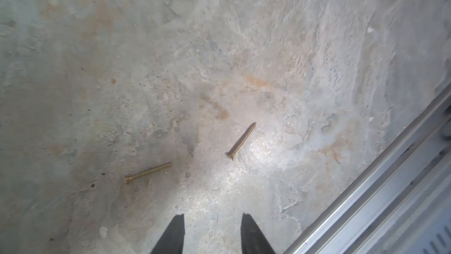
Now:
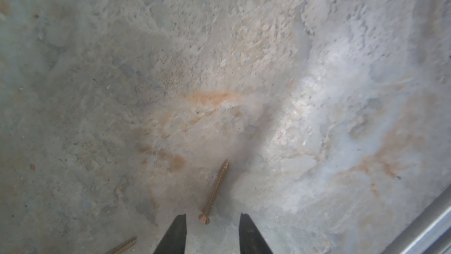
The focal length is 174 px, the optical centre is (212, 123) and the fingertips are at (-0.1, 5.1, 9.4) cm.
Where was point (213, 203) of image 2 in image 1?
[237, 150]
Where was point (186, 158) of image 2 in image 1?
[230, 113]
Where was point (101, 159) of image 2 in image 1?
[172, 94]
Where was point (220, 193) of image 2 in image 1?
[243, 144]
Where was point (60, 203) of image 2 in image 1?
[122, 116]
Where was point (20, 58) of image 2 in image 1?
[145, 7]
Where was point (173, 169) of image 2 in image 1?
[219, 117]
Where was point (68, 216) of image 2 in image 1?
[123, 129]
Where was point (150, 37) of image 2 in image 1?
[234, 34]
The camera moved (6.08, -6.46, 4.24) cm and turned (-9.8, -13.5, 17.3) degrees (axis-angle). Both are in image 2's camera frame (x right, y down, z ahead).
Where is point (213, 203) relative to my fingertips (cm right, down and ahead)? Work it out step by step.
In image 1: (237, 150)
Lens distortion: small
With the camera's turn undone = (237, 150) rotated by (9.8, 13.5, -17.3) degrees = (283, 106)
Shift in y = 106 - 203 = -97 px
Pixels from centre = 106 - 123 = -17 px
Depth = (focal length * move down - pixels from centre * move ahead) / shift = (174 * (-6.46) - (-17) * 4.24) / (-97) = (-1124.04 - (-72.08)) / (-97) = -1051.96 / (-97) = 10.8 cm
Right of the camera ≈ 0.1 cm
Down from the camera ≈ 4.6 cm
From the fingertips = (right, down, depth) - fingertips = (0.1, 4.6, 10.8) - (-0.1, 5.1, 9.4) = (0.2, -0.5, 1.4) cm
Between the fingers? maybe
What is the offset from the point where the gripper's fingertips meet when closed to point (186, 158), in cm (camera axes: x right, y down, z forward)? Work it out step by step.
In image 1: (230, 113)
Lens distortion: small
With the camera's turn undone = (230, 113) rotated by (9.8, 13.5, -17.3) degrees = (265, 70)
Shift in y = 70 - 158 = -88 px
Pixels from centre = 70 - 123 = -53 px
Depth = (focal length * move down - pixels from centre * move ahead) / shift = (174 * (-6.46) - (-53) * 4.24) / (-88) = (-1124.04 - (-224.72)) / (-88) = -899.32 / (-88) = 10.2 cm
Right of the camera ≈ -1.6 cm
Down from the camera ≈ 1.9 cm
From the fingertips = (right, down, depth) - fingertips = (-1.6, 1.9, 10.2) - (-0.1, 5.1, 9.4) = (-1.5, -3.2, 0.8) cm
Between the fingers? no
